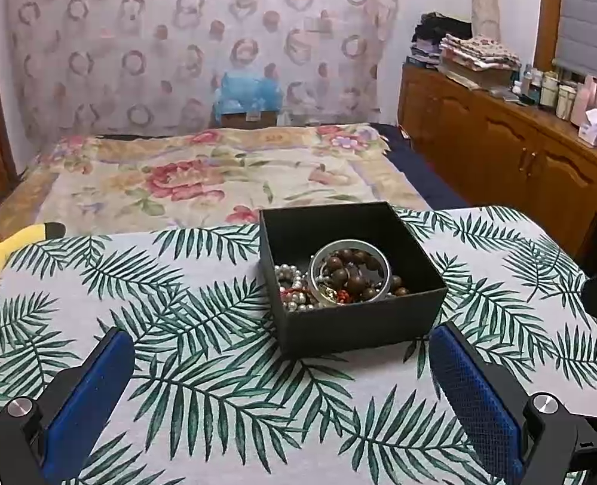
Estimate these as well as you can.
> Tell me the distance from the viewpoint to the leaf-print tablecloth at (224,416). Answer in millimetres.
I'd say 230 millimetres.
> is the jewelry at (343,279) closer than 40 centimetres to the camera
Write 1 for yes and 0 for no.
1
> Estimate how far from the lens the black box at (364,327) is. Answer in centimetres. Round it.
About 26 centimetres.
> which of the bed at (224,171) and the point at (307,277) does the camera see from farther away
The farther one is the bed at (224,171).
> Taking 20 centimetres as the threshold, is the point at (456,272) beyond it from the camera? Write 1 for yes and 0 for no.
1
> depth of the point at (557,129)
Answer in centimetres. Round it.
About 114 centimetres from the camera.
